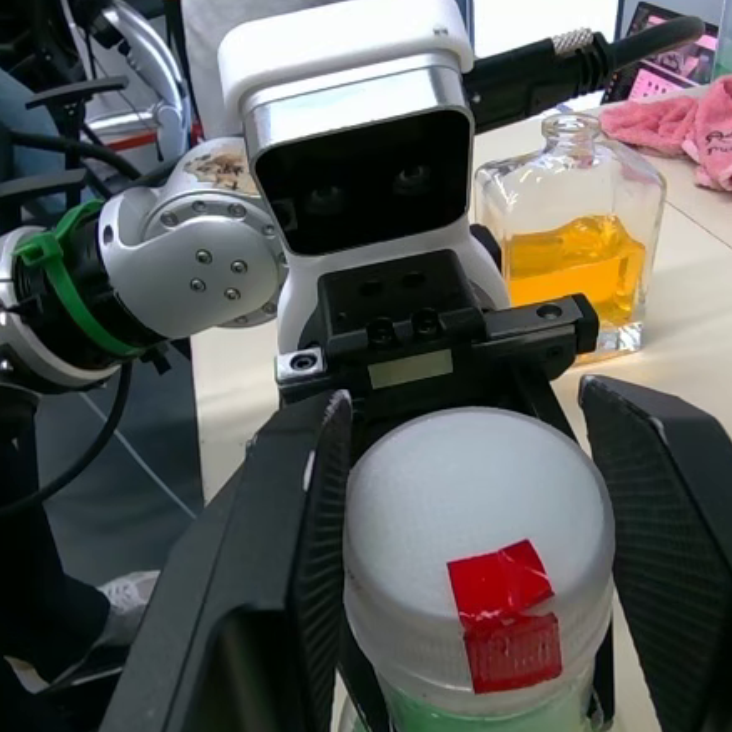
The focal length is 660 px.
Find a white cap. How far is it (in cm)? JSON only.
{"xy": [473, 480], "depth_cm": 9.2}
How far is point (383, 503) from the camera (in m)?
0.09
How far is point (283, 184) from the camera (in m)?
0.12
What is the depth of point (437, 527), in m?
0.09
